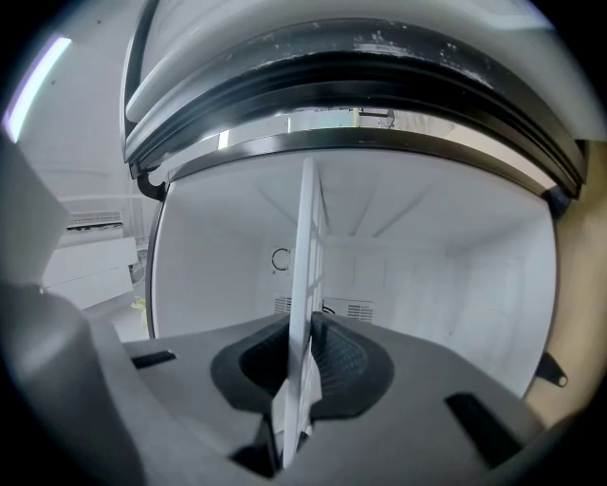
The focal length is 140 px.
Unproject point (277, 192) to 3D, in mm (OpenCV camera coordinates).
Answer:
(-28, -48, 126)

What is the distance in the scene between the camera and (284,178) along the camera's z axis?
111 millimetres

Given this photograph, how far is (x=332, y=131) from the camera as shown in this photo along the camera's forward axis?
6.9 cm

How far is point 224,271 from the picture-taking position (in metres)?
0.210

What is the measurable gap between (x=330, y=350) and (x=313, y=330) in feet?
0.070

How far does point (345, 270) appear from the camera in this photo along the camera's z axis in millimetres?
268

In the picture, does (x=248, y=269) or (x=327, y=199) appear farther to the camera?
(x=248, y=269)

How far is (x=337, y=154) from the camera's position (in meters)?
0.089

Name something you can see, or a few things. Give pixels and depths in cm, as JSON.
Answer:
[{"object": "shelf", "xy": [306, 284], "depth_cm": 8.7}]

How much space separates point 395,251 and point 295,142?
0.861 ft

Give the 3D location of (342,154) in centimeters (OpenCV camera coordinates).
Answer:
(2.4, -6.2, 8.8)

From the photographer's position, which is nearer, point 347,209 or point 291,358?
point 291,358

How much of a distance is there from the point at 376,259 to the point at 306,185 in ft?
0.733

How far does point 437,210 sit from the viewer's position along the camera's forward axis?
12.2cm

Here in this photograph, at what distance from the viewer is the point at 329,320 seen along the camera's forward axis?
0.281ft

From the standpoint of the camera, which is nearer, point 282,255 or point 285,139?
point 285,139

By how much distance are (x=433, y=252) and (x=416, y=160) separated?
25.1 cm

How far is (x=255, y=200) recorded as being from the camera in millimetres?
138
